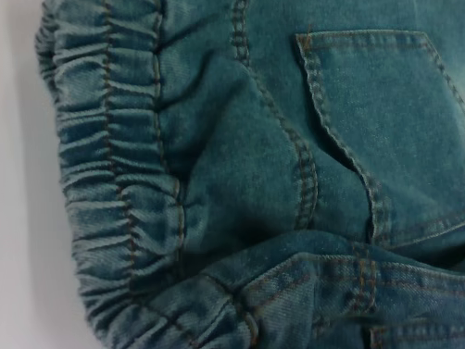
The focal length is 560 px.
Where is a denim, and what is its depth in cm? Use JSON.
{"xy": [295, 125], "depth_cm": 24.8}
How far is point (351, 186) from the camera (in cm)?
24.2
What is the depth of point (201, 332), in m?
0.186
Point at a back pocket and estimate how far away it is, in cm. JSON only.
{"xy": [395, 118], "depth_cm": 29.7}
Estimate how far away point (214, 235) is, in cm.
20.4
